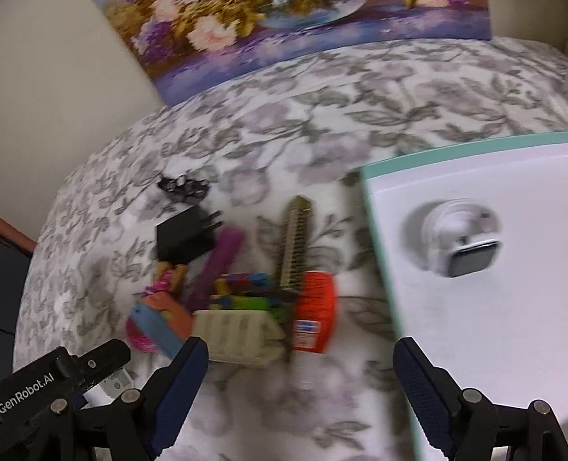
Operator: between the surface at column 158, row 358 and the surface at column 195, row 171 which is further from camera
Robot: surface at column 195, row 171
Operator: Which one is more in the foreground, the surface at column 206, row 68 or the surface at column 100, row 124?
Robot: surface at column 206, row 68
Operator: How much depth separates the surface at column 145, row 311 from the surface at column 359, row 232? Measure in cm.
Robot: 2.8
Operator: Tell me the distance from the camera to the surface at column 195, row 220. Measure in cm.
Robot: 23.1
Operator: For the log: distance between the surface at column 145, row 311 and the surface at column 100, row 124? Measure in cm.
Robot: 61.3
